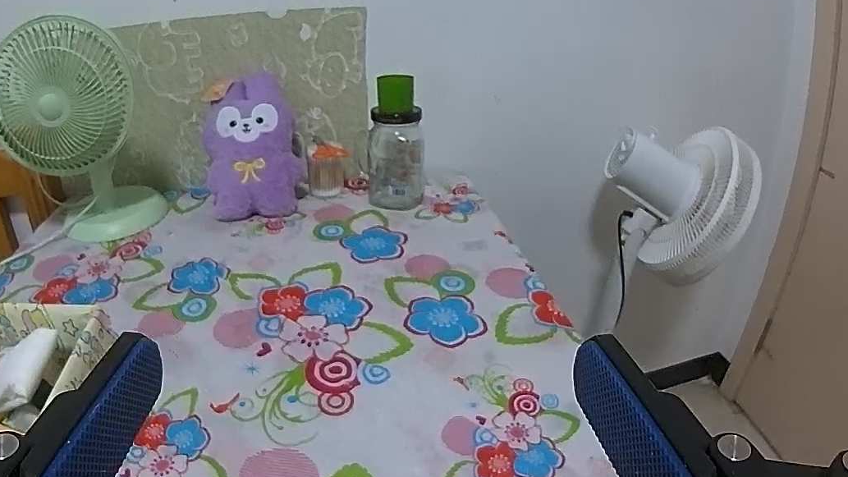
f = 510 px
Which is nearer the right edge of the frame, the white floor fan at column 696, row 193 or the purple plush toy at column 254, row 175?
the white floor fan
For someone standing behind the camera and facing the same way, is the green desk fan at column 57, row 89 to their right or left of the white floor fan at column 696, row 193?
left
If this photo were flipped top to bottom, would the green desk fan at column 57, row 89 appear to the left or right of the purple plush toy at column 254, row 175?
left
